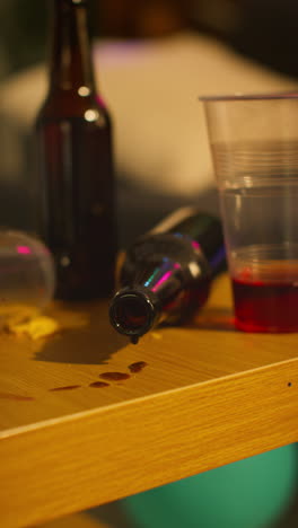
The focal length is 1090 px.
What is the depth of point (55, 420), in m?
0.549
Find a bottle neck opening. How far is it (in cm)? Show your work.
Pixel: (133, 313)
Endpoints: (110, 315), (158, 310)
Size in pixels = sqrt((158 - 110)**2 + (315 - 310)**2) = 48 px
Actual size ~ 2.8 cm
Distance from the camera = focal length * actual size / size in pixels = 1090 * 2.8 / 48 = 63.6 cm
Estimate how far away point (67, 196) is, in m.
0.793
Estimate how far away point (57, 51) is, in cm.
78.8
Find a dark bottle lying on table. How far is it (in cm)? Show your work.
Pixel: (168, 273)
Endpoints: (120, 332), (213, 217)
Size in pixels = sqrt((213 - 120)**2 + (332 - 217)**2) = 148 px
Actual size ~ 9.7 cm
Distance from the camera = focal length * actual size / size in pixels = 1090 * 9.7 / 148 = 71.4 cm
